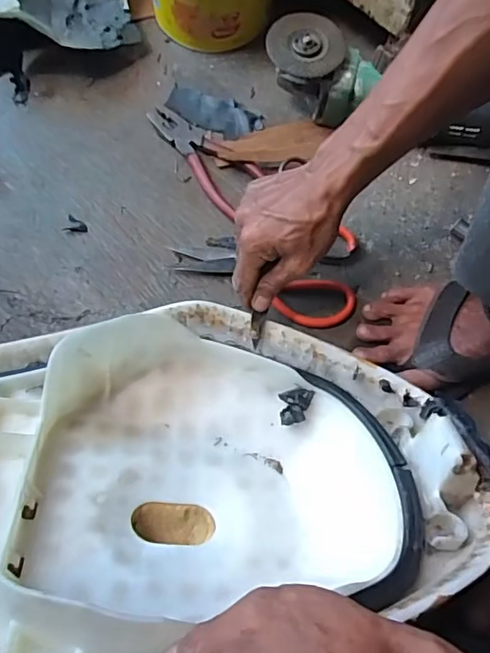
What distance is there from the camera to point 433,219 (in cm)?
58.6

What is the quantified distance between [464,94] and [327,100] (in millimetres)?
221

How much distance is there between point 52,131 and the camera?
2.013 ft

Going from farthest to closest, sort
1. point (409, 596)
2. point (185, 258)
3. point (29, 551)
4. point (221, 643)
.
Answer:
point (185, 258), point (29, 551), point (409, 596), point (221, 643)

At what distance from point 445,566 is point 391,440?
114mm

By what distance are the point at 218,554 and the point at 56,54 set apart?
1.893 ft

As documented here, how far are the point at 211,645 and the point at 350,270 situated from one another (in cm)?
39.8

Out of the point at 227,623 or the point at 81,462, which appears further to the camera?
the point at 81,462

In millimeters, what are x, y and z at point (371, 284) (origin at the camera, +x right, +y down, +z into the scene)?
(133, -44, 562)

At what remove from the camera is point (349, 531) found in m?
0.41

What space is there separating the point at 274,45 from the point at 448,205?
0.25m

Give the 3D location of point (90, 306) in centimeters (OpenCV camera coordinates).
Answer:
(-16.1, -2.1, 55.4)

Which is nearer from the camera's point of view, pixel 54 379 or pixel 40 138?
pixel 54 379

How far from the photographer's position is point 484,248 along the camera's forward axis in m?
0.32

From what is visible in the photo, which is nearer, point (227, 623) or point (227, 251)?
point (227, 623)

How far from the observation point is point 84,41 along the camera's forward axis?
600 millimetres

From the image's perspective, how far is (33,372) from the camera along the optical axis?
0.49 meters

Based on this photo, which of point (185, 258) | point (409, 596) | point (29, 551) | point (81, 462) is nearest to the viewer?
point (409, 596)

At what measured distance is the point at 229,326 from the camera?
0.50m

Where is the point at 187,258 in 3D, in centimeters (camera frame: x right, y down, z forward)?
(-6.1, -7.2, 56.4)

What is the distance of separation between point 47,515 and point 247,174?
0.40 metres

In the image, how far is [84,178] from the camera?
1.948 ft

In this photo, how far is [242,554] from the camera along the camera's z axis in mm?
416
